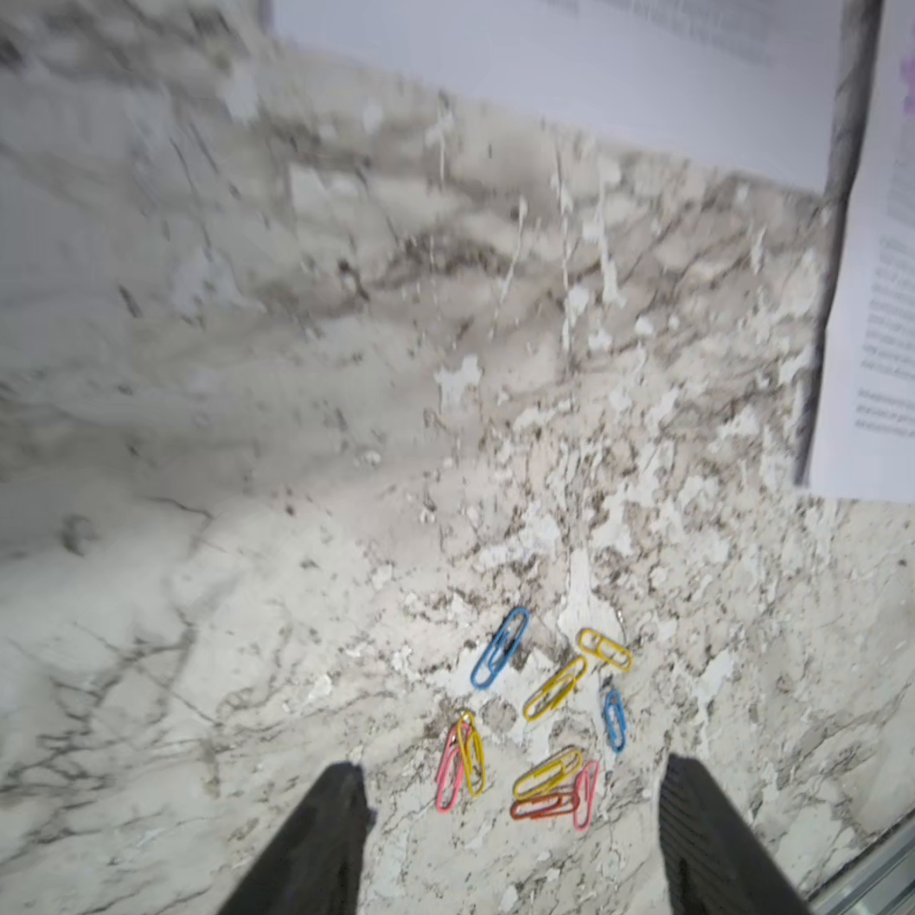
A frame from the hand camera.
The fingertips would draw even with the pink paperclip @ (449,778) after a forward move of six centimetres.
